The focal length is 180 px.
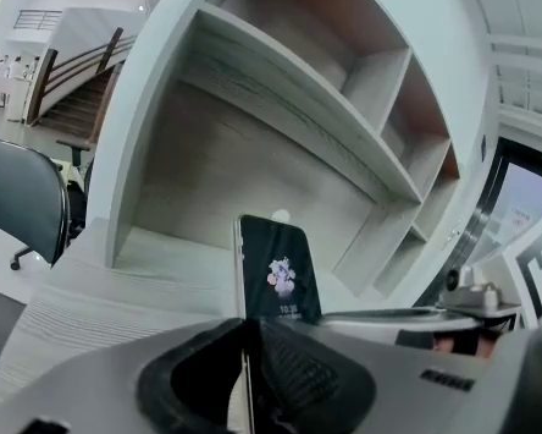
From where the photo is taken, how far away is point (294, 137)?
349 mm

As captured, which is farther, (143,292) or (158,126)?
(158,126)

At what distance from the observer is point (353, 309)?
1.426ft

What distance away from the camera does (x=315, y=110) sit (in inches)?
11.49

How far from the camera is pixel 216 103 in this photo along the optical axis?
27.9 centimetres

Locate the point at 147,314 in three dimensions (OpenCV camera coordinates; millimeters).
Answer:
(-141, 112, 166)

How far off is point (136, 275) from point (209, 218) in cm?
18.5

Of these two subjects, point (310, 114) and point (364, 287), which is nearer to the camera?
point (310, 114)

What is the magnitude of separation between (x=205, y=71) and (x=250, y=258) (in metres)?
0.296

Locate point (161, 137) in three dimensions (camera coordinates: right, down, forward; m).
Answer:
(-0.180, -0.138, 0.267)

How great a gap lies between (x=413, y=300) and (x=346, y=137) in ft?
6.517

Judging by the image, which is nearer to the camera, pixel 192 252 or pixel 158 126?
pixel 158 126

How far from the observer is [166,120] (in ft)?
0.848

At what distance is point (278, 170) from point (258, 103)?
138 millimetres

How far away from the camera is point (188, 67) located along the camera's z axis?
22.8 centimetres

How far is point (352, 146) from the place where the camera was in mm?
366

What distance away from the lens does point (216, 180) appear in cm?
33.8

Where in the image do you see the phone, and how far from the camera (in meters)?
(277,274), 0.135 meters
